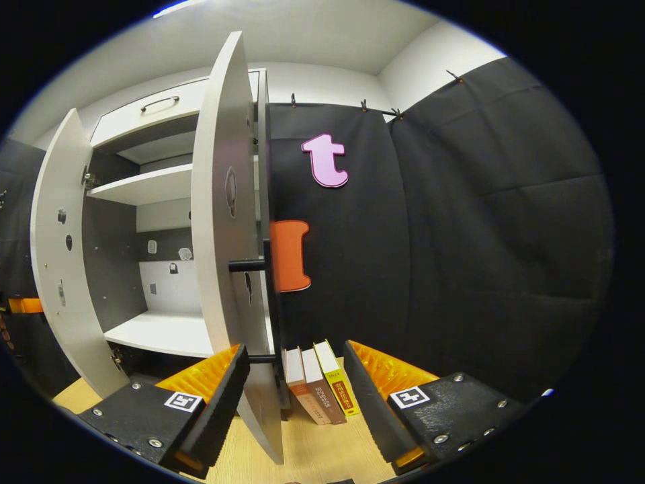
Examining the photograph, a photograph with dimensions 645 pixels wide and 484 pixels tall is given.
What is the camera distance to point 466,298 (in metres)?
0.327

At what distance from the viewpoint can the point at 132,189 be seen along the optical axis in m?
0.170

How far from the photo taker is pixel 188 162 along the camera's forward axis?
0.862ft

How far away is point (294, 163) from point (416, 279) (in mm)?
407

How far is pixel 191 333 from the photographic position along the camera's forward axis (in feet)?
0.699

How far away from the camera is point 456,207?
0.358m

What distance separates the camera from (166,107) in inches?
5.82

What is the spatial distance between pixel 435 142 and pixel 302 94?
523 mm

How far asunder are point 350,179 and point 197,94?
0.371 meters

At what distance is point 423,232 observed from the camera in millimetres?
450

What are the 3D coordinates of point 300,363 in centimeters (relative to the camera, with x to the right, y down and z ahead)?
(-2.2, 17.5, 23.2)

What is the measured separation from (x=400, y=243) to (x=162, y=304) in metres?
0.502

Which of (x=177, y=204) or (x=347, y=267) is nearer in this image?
(x=177, y=204)

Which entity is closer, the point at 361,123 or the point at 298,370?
the point at 298,370

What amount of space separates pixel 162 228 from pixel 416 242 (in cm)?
50.8

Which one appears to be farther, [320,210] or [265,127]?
[320,210]

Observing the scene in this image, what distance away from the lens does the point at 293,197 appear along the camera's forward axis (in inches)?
17.11

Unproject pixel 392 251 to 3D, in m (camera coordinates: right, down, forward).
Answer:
(0.163, 0.024, 0.477)

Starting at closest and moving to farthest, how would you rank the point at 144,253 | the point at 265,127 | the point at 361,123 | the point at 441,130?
1. the point at 265,127
2. the point at 144,253
3. the point at 441,130
4. the point at 361,123

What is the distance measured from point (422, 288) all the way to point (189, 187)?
0.495 meters

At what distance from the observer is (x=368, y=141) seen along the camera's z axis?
48.9cm

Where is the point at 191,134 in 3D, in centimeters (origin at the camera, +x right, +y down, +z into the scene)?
(-16.0, -15.8, 20.3)

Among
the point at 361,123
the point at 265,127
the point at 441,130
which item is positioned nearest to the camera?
the point at 265,127
